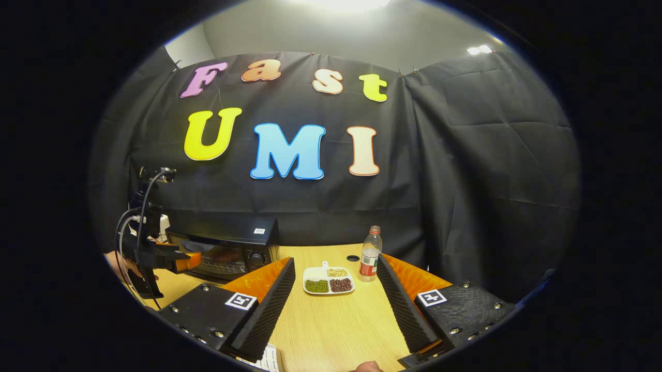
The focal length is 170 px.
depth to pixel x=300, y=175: 72.8 centimetres
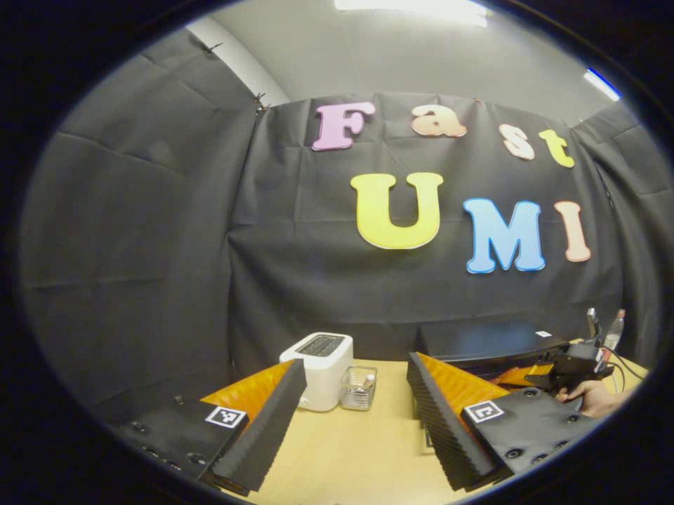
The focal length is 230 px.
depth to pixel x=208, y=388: 56.4 centimetres
